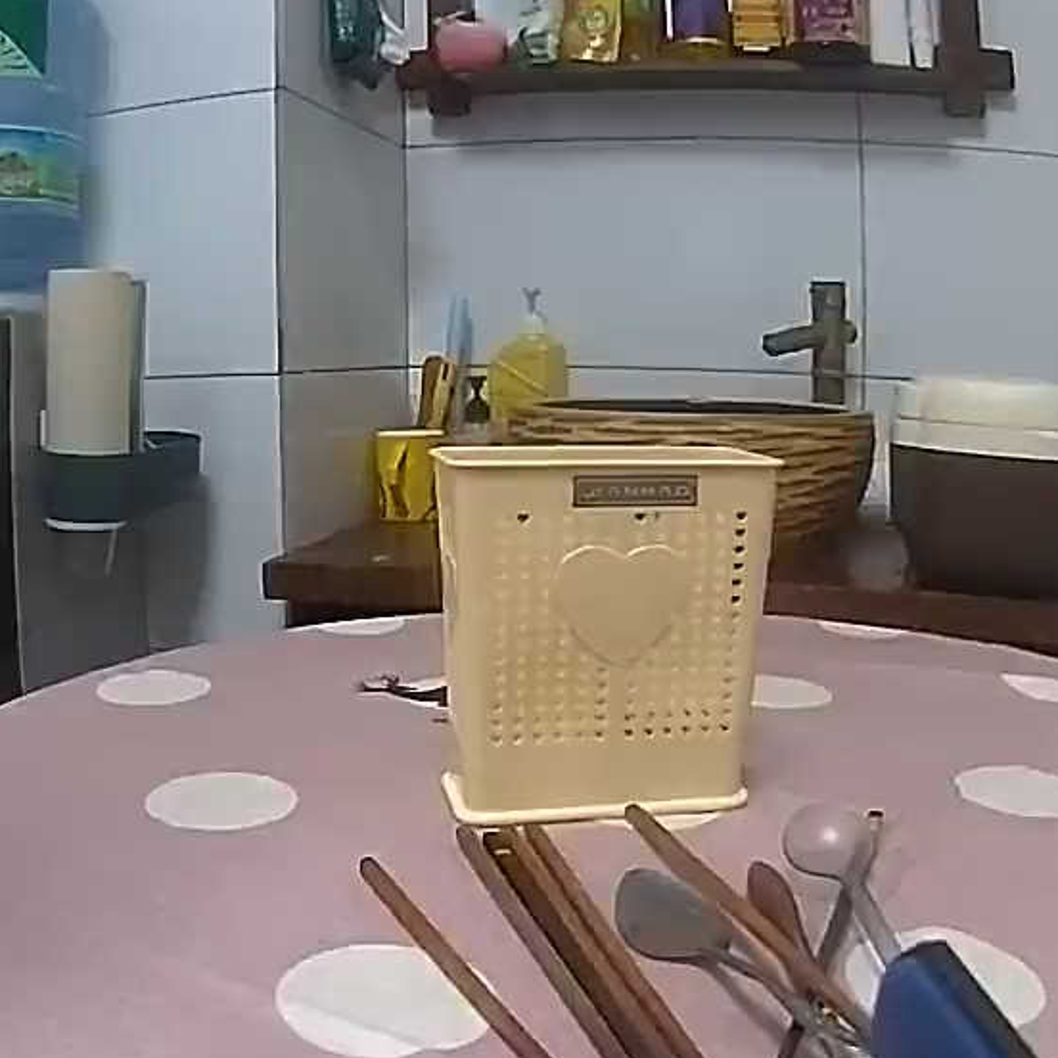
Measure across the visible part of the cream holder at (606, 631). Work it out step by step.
True span ~ 13.4 cm
Opposite edges: (447, 635), (754, 635)
Span in pixels = 754 - 447 = 307 px
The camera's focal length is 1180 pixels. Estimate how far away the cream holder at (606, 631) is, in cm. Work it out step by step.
Distance from the camera = focal length * true span / span in pixels = 1180 * 13.4 / 307 = 51.5 cm
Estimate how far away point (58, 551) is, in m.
1.09
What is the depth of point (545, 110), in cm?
142.1
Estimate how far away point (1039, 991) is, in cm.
33.8
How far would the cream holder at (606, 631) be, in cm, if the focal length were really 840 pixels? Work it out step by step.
Distance from the camera = focal length * true span / span in pixels = 840 * 13.4 / 307 = 36.7 cm
